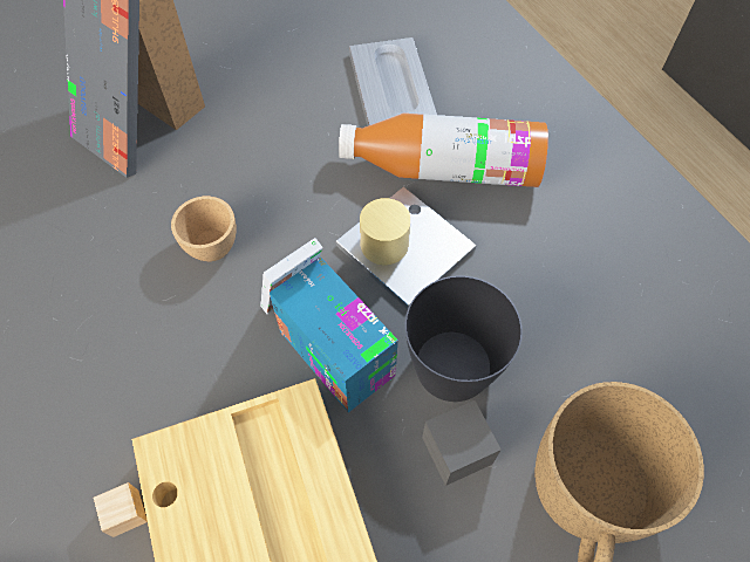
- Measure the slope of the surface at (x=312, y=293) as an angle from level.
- 0°.
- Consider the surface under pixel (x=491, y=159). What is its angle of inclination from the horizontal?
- 54°.
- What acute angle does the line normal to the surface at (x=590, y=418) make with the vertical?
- 81°.
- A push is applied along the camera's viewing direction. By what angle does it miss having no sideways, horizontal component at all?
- 29°.
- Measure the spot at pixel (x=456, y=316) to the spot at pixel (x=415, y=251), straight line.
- 8 cm.
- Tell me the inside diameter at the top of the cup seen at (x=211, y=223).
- 5 cm.
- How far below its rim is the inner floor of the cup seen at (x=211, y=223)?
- 3 cm.
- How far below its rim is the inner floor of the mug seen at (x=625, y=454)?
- 7 cm.
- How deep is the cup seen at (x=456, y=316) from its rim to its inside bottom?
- 7 cm.
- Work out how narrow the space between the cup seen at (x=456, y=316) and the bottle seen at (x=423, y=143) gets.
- 13 cm.
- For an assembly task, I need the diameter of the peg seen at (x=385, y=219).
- 4 cm.
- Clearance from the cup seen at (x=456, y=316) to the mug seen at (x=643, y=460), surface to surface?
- 4 cm.
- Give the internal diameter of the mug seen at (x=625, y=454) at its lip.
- 9 cm.
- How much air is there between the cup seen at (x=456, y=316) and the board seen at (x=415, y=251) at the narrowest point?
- 3 cm.
